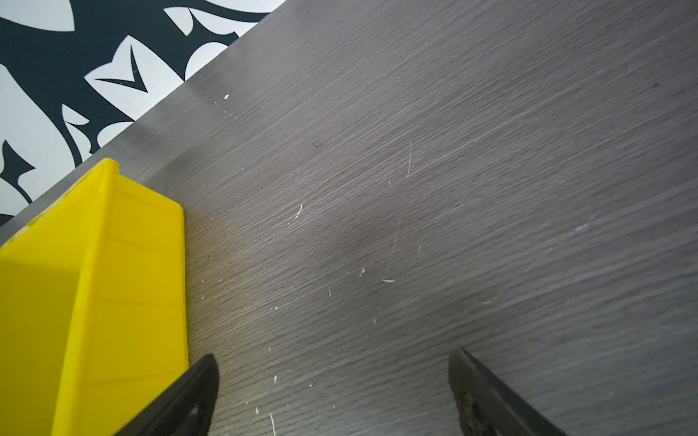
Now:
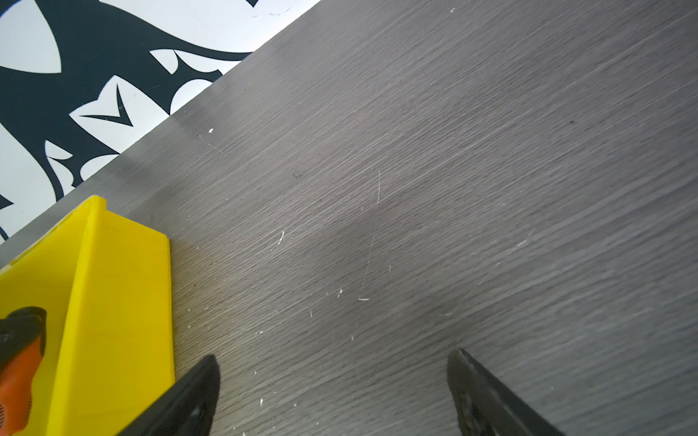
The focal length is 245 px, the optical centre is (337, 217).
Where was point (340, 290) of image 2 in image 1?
[363, 269]
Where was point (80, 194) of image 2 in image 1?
[95, 160]
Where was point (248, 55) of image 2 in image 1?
[265, 15]
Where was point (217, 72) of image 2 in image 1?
[233, 34]
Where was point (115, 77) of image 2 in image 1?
[128, 38]
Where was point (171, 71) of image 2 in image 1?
[186, 32]
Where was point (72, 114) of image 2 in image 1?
[87, 77]
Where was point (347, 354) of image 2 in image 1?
[369, 337]
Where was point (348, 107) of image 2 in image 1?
[376, 70]
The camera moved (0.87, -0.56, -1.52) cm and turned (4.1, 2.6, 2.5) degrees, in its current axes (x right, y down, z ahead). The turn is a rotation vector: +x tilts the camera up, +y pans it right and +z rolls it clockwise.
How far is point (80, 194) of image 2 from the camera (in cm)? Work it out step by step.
Same point in image 1: (95, 160)
Lens distortion: small
Without the rotation = (95, 160) rotated by (-4.1, -2.6, -2.5) degrees = (73, 187)
Parallax in x = 73 - 80 = -7 px, too small to triangulate
Depth by eye ≈ 43.5 cm
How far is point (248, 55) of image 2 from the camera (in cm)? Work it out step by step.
Same point in image 1: (265, 15)
Lens distortion: small, but non-square pixels can throw off triangulation
Depth by eye ≈ 40.4 cm
